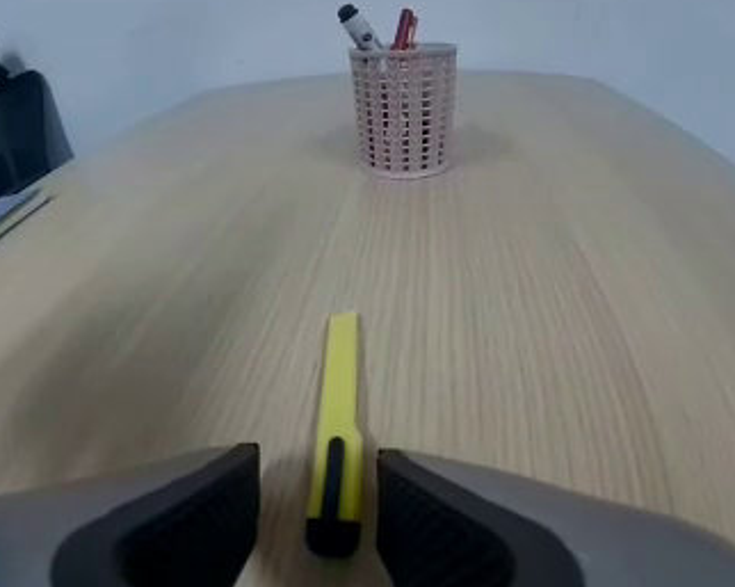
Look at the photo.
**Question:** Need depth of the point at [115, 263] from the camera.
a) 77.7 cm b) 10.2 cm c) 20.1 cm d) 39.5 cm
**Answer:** c

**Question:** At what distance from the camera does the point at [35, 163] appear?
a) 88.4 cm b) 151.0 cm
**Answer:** a

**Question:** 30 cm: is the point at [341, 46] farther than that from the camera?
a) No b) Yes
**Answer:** b

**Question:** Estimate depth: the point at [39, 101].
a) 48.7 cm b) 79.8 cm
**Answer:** b

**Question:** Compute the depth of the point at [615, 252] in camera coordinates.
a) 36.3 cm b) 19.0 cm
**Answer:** b

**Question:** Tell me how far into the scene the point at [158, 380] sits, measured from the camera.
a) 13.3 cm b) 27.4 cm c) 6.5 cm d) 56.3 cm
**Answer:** a

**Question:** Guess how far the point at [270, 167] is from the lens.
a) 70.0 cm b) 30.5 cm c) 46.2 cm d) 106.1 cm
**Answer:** b

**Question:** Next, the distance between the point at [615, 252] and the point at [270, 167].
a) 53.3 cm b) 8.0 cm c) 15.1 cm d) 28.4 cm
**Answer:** d

